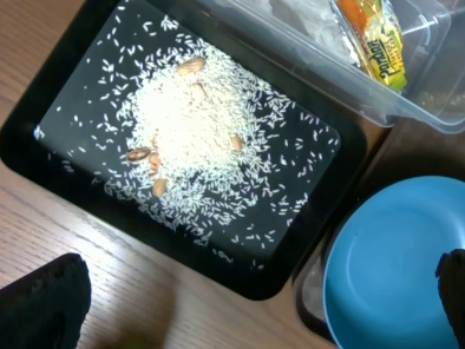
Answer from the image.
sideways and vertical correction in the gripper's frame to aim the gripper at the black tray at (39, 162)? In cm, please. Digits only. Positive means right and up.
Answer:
[-19.7, -9.6]
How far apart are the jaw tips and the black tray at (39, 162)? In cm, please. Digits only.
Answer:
31.2
